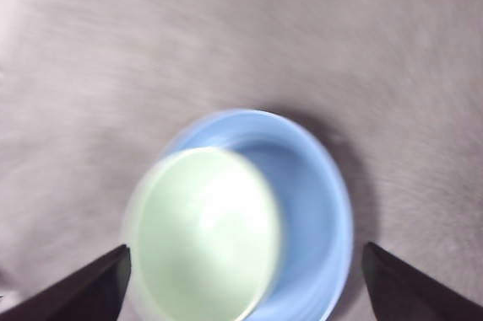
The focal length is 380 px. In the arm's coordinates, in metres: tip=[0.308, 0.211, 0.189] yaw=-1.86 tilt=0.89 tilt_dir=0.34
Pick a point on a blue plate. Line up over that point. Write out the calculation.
Blue plate: pixel (302, 174)
Where the gripper would land: (394, 273)
Offset right in the picture: about -0.051 m
Offset up in the picture: about 0.071 m
Picture right, in the arm's axes = (cos(yaw), sin(yaw)) = (cos(-1.86), sin(-1.86)) = (-0.285, -0.958)
Picture up, in the arm's axes = (-sin(yaw), cos(yaw)) = (0.958, -0.285)
Move = offset right * picture right + offset up * picture up = -0.051 * (-0.285, -0.958) + 0.071 * (0.958, -0.285) = (0.083, 0.029) m
Target = tip + move = (0.308, 0.211) + (0.083, 0.029) = (0.391, 0.240) m
Distance to move = sqrt(0.083^2 + 0.029^2) = 0.088 m
Lined up already (within 0.02 m)? 0.088 >= 0.02, so no
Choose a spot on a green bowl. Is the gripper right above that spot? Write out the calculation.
Green bowl: pixel (201, 228)
Where the gripper would land: (394, 273)
Offset right in the picture: about -0.150 m
Offset up in the picture: about 0.039 m
Picture right, in the arm's axes = (cos(yaw), sin(yaw)) = (cos(-1.86), sin(-1.86)) = (-0.285, -0.958)
Picture up, in the arm's axes = (-sin(yaw), cos(yaw)) = (0.958, -0.285)
Move = offset right * picture right + offset up * picture up = -0.150 * (-0.285, -0.958) + 0.039 * (0.958, -0.285) = (0.080, 0.133) m
Target = tip + move = (0.308, 0.211) + (0.080, 0.133) = (0.388, 0.344) m
Distance to move = sqrt(0.080^2 + 0.133^2) = 0.155 m
Lined up (within 0.02 m)? 0.155 >= 0.02, so no
